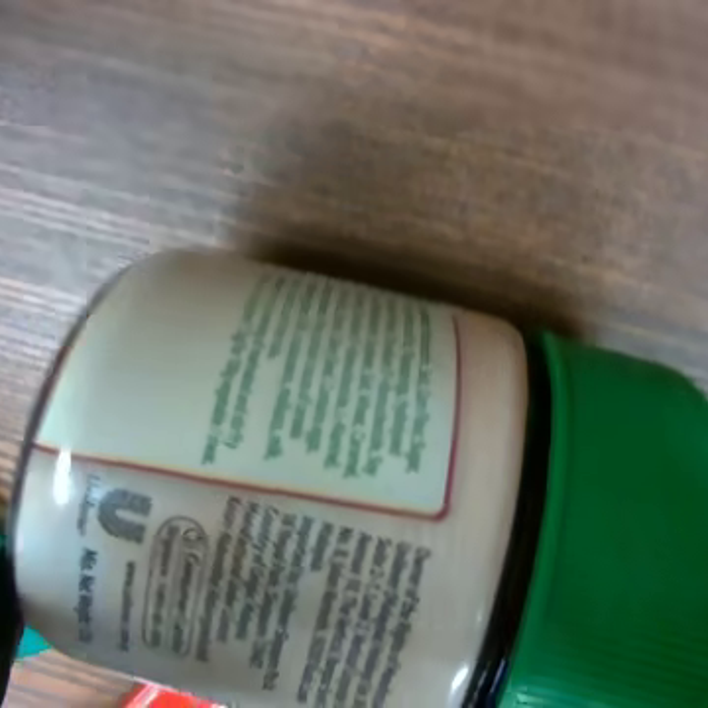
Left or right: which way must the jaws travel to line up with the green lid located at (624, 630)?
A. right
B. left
A.
